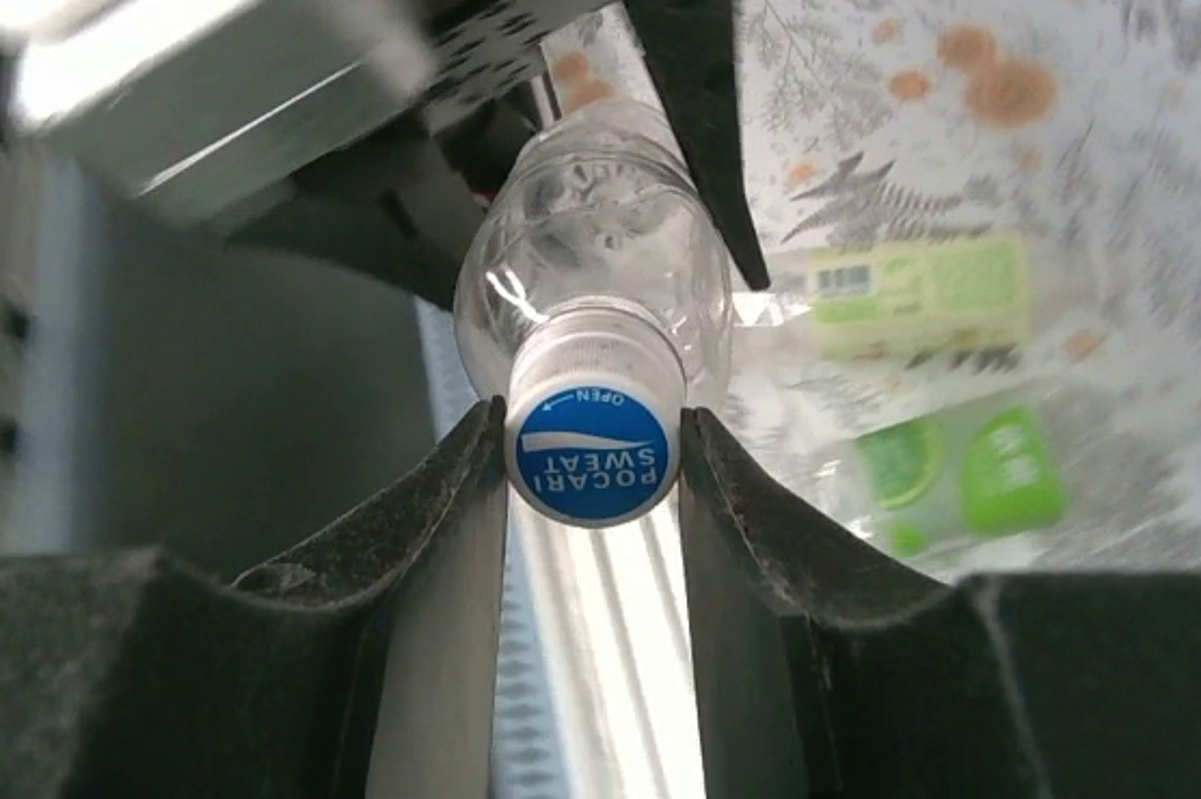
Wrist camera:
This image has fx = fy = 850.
> Quick check: width of the pale yellow-green label seen at column 955, row 294? A rough figure will do.
about 0.05 m
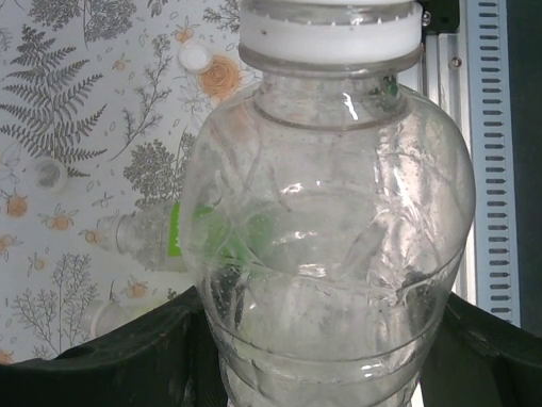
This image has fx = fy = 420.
> Quick check: width of the white cap seen at column 194, row 57? A rough figure will do.
about 0.03 m
